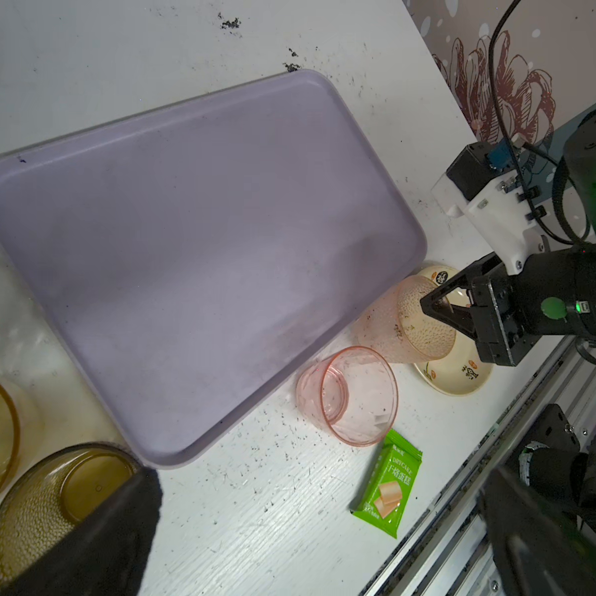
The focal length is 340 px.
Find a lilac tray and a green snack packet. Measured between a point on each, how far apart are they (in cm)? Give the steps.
Lilac tray: pixel (197, 259), depth ≈ 31.8 cm
Green snack packet: pixel (388, 490), depth ≈ 33.0 cm
Gap in the image plane ≈ 27.9 cm
Depth gap = 33.0 - 31.8 = 1.2 cm
Distance = √(gap in the image plane² + depth gap²) = √(27.9² + 1.2²) = 27.9 cm
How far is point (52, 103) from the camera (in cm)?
29.9
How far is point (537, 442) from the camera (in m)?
0.430
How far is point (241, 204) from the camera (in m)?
0.349
